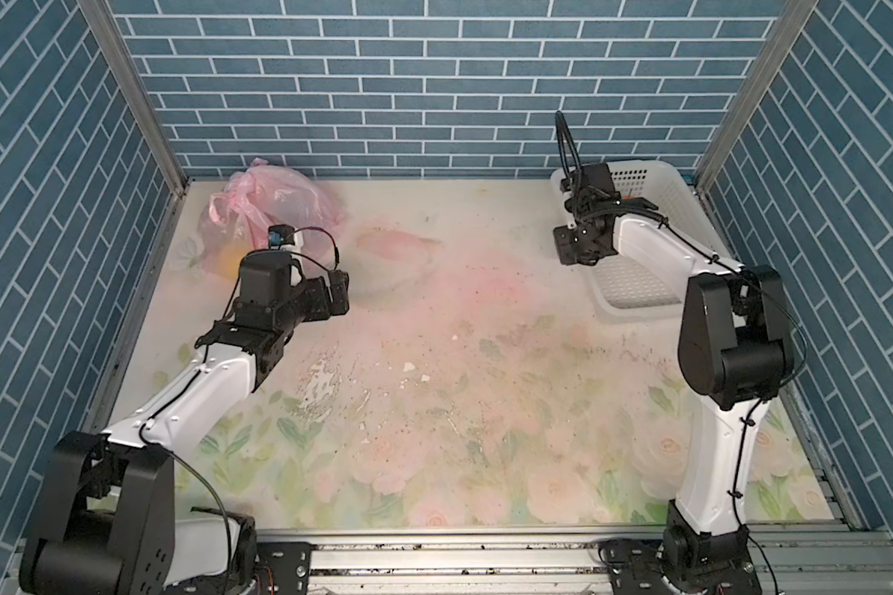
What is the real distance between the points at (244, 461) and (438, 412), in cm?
31.2
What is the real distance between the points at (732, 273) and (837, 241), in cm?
44.8
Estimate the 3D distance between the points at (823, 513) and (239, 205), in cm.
104.9
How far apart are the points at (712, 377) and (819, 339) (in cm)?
52.9
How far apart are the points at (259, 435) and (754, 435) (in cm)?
68.9
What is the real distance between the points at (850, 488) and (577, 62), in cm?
83.8
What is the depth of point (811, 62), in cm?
95.1
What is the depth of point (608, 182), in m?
0.831
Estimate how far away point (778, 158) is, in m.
1.021
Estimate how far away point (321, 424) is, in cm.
89.2
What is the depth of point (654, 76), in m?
1.070
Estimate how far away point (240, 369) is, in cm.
59.6
